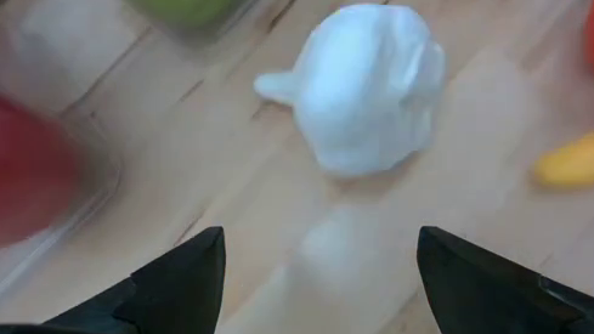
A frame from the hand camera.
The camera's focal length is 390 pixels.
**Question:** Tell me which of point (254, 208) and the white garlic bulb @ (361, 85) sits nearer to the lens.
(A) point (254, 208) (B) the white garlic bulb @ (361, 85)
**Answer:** B

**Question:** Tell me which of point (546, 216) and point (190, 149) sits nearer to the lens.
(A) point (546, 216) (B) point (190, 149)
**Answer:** A

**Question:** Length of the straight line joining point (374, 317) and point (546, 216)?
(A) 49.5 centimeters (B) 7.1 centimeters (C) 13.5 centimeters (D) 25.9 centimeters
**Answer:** B

